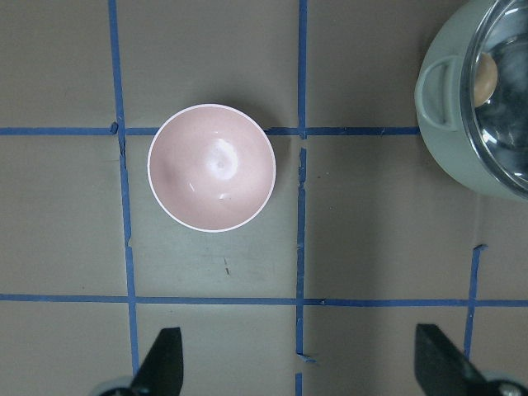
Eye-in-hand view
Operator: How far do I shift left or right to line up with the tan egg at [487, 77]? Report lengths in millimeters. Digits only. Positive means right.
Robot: +222
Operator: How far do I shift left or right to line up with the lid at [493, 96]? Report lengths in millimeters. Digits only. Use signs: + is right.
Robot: +247
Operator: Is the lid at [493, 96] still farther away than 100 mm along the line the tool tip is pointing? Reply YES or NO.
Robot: YES
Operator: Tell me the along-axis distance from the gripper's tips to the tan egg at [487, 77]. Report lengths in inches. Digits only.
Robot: 11
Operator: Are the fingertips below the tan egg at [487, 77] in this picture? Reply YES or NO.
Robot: YES
